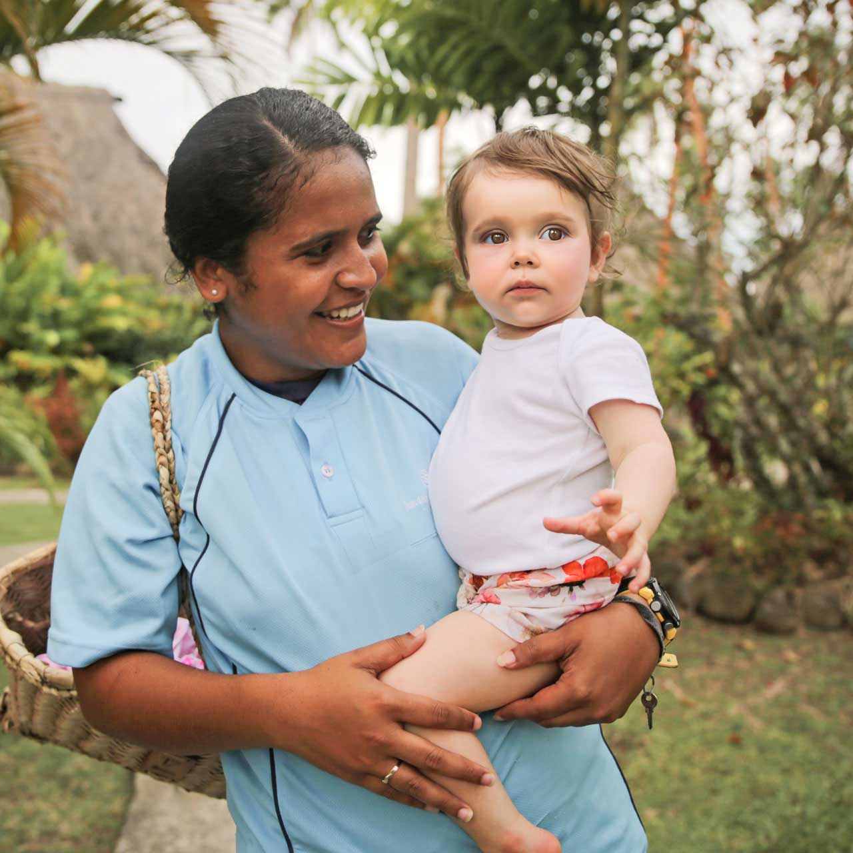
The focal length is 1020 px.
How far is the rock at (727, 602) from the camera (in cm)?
577.0
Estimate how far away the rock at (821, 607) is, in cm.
556.2
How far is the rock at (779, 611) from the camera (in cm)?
560.5
